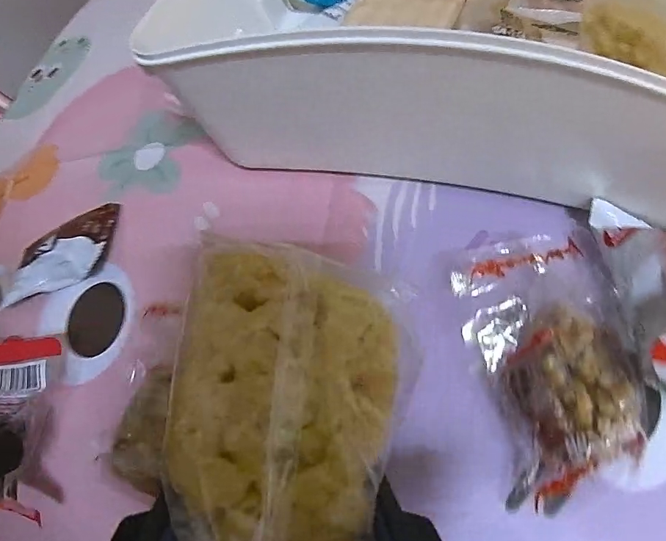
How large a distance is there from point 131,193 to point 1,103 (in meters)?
0.511

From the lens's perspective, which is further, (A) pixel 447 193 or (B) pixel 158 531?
(A) pixel 447 193

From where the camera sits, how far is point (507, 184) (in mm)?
181

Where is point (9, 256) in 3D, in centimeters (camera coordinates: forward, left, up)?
(24.6, 21.4, 2.0)

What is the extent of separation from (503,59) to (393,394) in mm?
102

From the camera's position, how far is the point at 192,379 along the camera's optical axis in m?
0.099

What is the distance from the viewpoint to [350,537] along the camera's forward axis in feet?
0.277

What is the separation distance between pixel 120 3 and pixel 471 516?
1.705 ft

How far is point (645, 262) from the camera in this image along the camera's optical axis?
5.37 inches

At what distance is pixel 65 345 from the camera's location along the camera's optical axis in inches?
8.01

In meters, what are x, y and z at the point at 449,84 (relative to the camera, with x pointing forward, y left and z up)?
(0.136, -0.039, 0.062)

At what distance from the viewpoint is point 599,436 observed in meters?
0.121

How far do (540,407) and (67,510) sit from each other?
8.32 inches

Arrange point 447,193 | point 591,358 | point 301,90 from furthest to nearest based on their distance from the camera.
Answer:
point 447,193
point 301,90
point 591,358

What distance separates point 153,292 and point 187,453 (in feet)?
0.432

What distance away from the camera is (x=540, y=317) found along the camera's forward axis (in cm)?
14.4

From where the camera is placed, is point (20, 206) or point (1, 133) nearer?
point (20, 206)

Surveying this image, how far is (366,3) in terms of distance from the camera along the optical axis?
22.3 cm

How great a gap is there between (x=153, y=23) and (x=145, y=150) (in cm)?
10.4

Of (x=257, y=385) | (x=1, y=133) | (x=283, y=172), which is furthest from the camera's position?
(x=1, y=133)

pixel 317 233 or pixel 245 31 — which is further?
pixel 245 31

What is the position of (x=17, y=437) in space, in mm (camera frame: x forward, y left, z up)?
(152, 138, -68)

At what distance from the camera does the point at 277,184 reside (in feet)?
0.716
